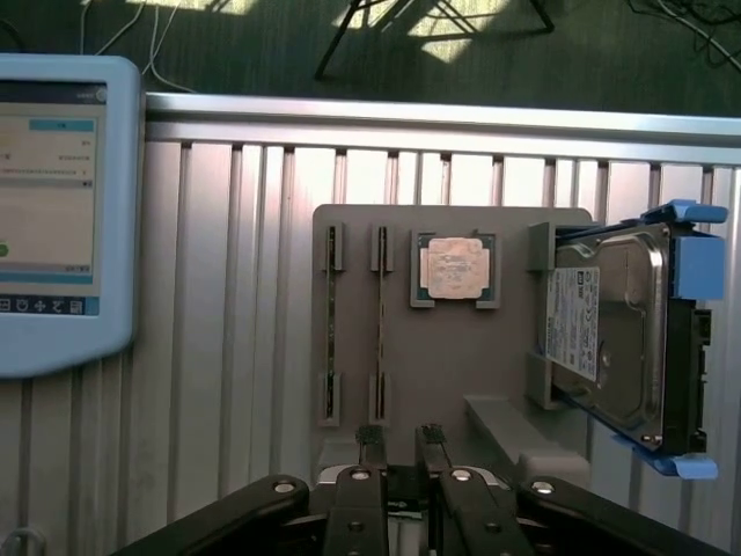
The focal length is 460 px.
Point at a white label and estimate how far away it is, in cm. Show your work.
Position in the image: (572, 313)
Opposite edges: (570, 370), (574, 268)
Apparent span = √((574 - 570)² + (370 - 268)²) = 102 px
Physical span ≈ 6.1 cm
Depth = focal length × physical span / apparent span = 460 × 6.1 / 102 = 27.5 cm
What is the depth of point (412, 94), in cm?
115.1
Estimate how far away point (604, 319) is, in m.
0.23
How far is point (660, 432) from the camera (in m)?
0.19
